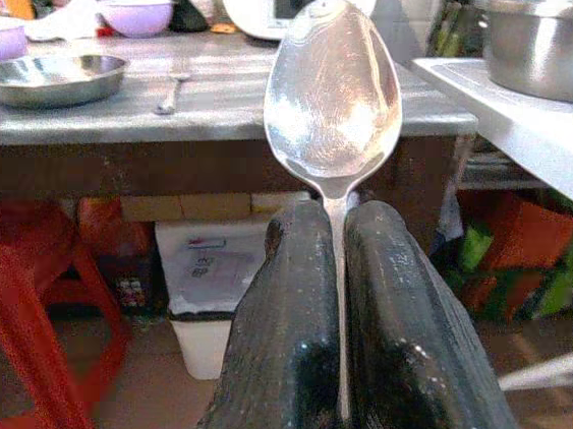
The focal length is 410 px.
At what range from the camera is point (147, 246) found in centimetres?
108.1

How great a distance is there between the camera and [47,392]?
30.30 inches

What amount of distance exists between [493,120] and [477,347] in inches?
18.93

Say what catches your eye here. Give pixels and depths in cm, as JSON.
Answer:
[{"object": "spoon", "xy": [334, 94], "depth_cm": 12.4}]

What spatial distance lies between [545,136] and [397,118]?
35.3 cm

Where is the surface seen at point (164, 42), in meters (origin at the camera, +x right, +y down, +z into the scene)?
(-0.237, -0.335, 0.796)

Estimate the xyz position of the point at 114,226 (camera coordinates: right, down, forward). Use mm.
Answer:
(-428, 28, 1039)

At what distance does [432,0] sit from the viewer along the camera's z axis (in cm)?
101.5

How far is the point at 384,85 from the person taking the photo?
0.122 metres

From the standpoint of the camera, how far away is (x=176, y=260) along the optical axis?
96.0 centimetres

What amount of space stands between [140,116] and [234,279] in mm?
547

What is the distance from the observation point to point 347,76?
0.408ft

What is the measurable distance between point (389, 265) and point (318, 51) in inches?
3.38

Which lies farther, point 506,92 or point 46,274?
point 46,274

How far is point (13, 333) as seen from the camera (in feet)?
2.288

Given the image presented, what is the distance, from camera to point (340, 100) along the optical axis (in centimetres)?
12.3

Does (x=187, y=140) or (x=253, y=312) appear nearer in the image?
(x=253, y=312)

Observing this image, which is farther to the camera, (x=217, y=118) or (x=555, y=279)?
(x=555, y=279)
